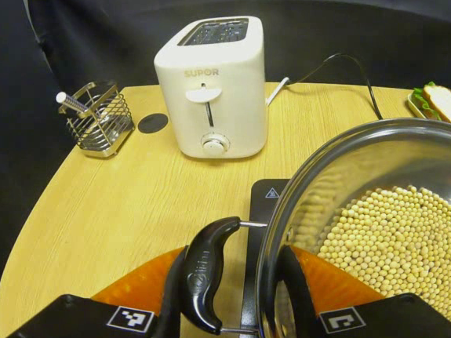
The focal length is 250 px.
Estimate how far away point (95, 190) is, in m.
0.279
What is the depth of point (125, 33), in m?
0.445
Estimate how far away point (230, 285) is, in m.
0.186
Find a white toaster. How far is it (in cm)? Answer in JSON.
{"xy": [210, 60], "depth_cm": 22.1}
